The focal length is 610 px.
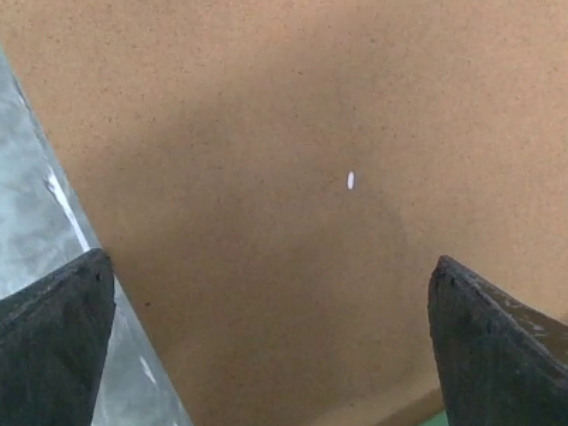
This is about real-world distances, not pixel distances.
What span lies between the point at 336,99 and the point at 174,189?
0.217 ft

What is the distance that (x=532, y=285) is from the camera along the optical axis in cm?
24.3

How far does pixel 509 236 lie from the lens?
23.9cm

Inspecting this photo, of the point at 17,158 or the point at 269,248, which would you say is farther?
the point at 17,158

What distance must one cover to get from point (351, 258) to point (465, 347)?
10.9cm

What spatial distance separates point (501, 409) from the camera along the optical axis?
0.097m

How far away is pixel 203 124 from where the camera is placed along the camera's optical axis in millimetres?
208

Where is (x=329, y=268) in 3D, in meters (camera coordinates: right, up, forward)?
(0.017, -0.020, 0.222)

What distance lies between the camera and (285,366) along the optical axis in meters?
0.221

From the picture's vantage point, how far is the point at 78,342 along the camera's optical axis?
4.81 inches

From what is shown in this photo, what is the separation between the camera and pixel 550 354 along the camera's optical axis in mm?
85

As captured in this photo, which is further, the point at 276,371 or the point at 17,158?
the point at 17,158

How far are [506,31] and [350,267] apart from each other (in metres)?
0.112

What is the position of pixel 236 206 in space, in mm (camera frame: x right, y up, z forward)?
(-16, 2, 213)

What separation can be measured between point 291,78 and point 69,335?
0.128 metres

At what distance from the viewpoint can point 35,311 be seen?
0.341 ft

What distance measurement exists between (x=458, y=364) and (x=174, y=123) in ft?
0.414

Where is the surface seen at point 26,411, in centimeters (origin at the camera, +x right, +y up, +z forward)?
(-4.1, -3.1, 9.8)

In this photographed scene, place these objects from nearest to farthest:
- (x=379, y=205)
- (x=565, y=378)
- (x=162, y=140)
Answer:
1. (x=565, y=378)
2. (x=162, y=140)
3. (x=379, y=205)

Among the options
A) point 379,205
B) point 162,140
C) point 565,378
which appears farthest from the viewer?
point 379,205

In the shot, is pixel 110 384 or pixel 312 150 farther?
pixel 110 384

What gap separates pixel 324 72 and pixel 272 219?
2.20 inches

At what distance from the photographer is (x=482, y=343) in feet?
0.349
